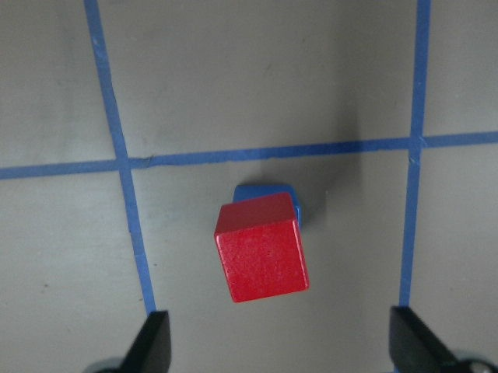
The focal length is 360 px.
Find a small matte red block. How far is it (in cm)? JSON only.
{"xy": [257, 233], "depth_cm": 21.1}
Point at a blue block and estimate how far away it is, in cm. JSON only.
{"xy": [244, 192], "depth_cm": 28.9}
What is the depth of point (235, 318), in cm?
34.3
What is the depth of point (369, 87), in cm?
27.7
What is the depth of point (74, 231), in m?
0.316
